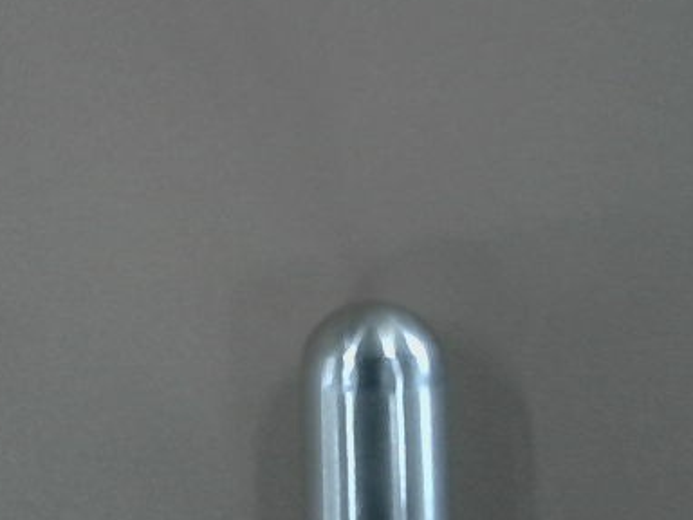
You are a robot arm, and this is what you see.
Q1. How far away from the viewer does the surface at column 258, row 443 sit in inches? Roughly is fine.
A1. 6 in

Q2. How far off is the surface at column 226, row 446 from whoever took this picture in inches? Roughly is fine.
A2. 6 in

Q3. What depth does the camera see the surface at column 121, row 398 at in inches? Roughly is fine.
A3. 6 in

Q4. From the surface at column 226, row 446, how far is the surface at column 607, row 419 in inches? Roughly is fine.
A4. 3 in

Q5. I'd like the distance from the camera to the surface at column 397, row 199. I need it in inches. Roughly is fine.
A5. 6 in

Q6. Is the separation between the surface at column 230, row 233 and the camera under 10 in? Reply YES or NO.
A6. YES

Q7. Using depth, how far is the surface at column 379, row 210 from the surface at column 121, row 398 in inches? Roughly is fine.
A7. 2 in

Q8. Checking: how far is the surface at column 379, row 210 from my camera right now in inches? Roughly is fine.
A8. 6 in

